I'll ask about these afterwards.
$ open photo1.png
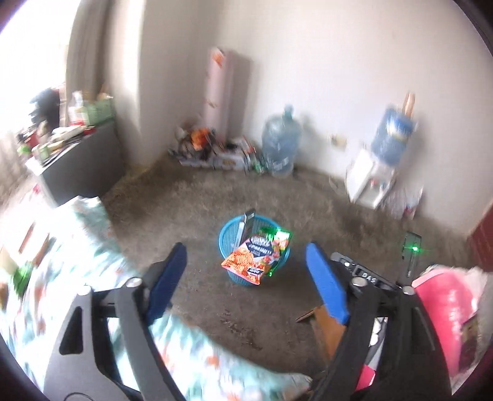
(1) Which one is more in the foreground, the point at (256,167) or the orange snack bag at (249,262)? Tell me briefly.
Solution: the orange snack bag at (249,262)
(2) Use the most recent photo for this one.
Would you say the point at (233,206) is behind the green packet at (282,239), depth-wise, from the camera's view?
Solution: yes
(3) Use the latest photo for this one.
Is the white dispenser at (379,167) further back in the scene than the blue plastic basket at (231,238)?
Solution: yes
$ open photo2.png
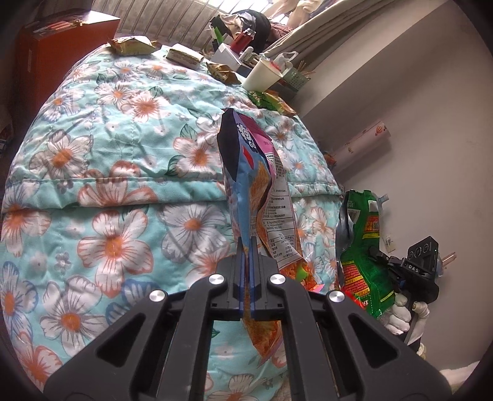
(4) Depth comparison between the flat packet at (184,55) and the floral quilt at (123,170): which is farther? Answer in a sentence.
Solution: It would be the flat packet.
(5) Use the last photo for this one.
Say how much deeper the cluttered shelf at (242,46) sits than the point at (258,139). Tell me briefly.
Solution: By about 77.8 centimeters.
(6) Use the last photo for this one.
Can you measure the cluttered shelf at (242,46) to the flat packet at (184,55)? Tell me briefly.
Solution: About 92.6 centimeters, straight-line.
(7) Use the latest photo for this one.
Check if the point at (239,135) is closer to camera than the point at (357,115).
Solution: yes
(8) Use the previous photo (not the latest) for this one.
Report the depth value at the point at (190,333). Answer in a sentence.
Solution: Its depth is about 19.8 centimeters.
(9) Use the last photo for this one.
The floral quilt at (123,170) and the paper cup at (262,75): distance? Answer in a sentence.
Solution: That's roughly 37.3 centimeters.
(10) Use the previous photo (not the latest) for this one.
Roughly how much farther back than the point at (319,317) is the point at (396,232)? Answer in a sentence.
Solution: That's about 54.3 centimeters.
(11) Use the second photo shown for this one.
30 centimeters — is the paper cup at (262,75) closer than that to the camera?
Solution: no
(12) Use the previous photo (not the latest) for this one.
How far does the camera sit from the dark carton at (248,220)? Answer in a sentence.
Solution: It's 66.0 centimeters away.
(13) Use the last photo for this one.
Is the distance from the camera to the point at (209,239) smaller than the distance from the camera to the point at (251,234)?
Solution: no
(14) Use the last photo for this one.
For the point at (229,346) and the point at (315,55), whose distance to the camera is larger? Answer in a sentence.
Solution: It's the point at (315,55).
